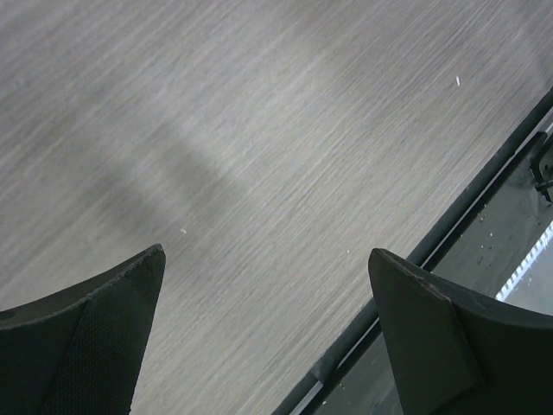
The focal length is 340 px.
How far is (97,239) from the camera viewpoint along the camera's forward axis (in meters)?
0.213

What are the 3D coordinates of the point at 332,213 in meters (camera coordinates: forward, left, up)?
(0.284, -0.046, -0.003)

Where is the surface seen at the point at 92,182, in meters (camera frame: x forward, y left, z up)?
(0.207, 0.113, 0.016)

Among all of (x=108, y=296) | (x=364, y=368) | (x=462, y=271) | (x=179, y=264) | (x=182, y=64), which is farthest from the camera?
(x=462, y=271)

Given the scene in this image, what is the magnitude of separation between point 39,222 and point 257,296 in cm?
15.6

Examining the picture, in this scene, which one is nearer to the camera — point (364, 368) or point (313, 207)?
point (313, 207)

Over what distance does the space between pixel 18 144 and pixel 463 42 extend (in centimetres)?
36.4

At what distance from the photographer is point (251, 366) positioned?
10.91 inches

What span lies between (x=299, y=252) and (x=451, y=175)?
18.2cm

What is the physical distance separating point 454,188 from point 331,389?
0.232 meters

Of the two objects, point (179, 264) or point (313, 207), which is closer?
point (179, 264)

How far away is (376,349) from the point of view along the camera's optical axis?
1.091 feet

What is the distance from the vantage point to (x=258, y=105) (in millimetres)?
242

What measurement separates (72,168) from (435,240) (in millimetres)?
329

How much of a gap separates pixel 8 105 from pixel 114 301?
0.506ft

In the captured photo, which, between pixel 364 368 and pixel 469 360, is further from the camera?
pixel 364 368

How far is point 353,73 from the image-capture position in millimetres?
270

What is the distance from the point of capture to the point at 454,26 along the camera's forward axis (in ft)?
1.004

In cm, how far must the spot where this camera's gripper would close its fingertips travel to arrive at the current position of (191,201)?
10.4

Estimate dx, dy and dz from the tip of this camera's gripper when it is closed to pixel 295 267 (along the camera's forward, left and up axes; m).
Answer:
(0.129, -0.019, -0.029)

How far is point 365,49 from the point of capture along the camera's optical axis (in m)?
0.271

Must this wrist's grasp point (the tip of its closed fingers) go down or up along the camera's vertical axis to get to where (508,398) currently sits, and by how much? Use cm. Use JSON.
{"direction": "down", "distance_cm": 1.9}

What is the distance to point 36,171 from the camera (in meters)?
0.194

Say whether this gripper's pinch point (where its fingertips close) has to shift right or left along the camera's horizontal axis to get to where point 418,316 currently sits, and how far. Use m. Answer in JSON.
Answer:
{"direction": "right", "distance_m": 0.045}

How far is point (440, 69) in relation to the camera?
308 millimetres

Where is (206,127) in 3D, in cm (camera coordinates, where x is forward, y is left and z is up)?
(23.0, 4.8, 5.5)

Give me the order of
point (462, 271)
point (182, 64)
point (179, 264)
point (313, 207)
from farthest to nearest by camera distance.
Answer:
point (462, 271), point (313, 207), point (179, 264), point (182, 64)
